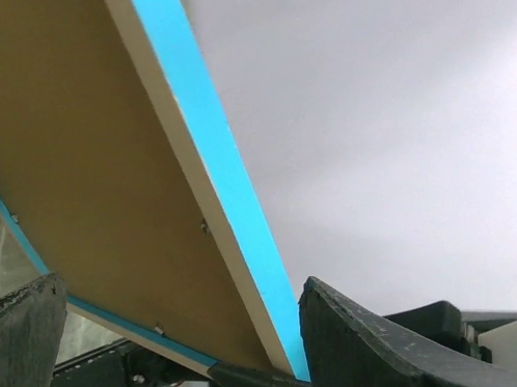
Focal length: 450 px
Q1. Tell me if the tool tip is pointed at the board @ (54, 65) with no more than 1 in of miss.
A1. Nope

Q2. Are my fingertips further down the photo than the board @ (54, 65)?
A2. Yep

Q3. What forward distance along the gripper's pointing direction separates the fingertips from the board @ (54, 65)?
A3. 11.3 cm

